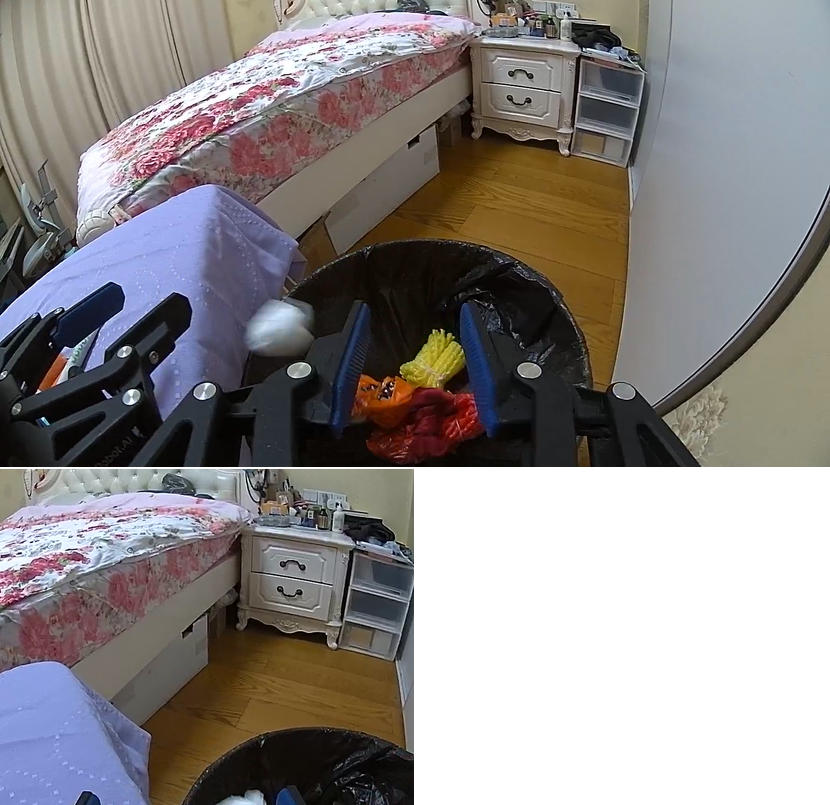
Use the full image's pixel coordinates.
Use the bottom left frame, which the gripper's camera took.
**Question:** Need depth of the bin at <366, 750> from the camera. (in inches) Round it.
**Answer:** 12in.

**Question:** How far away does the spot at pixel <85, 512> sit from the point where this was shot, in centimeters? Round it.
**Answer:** Somewhere near 173cm.

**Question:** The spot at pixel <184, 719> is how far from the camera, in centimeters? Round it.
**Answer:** 118cm, roughly.

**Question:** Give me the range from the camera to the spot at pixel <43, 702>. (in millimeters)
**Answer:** The depth is 244mm.

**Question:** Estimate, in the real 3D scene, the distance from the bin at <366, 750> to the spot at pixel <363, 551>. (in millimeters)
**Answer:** Approximately 1374mm.

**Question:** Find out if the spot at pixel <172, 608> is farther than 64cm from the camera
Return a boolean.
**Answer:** True

